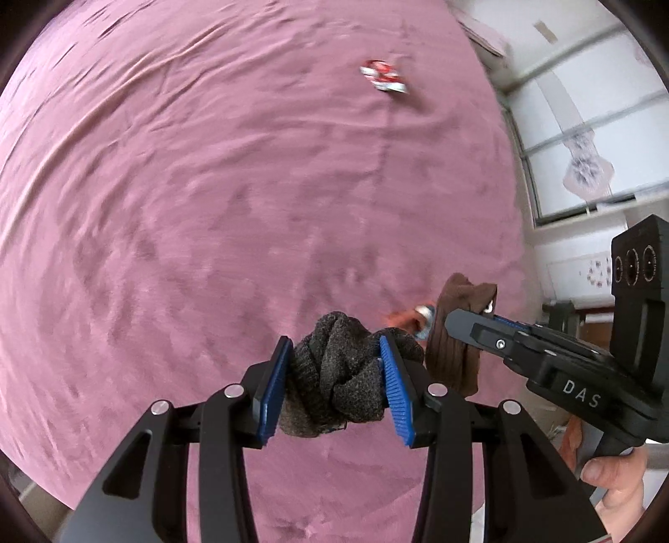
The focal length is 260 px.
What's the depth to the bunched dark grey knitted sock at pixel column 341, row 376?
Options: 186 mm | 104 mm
104 mm
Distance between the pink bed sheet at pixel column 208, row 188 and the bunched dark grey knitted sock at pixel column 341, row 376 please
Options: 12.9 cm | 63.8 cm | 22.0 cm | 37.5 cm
22.0 cm
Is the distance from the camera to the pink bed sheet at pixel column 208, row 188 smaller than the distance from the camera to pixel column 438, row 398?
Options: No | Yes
No
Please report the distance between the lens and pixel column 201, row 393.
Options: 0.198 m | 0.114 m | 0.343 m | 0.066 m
0.198 m
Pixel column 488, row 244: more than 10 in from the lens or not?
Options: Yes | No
Yes
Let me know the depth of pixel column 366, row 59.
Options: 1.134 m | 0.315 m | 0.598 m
0.315 m
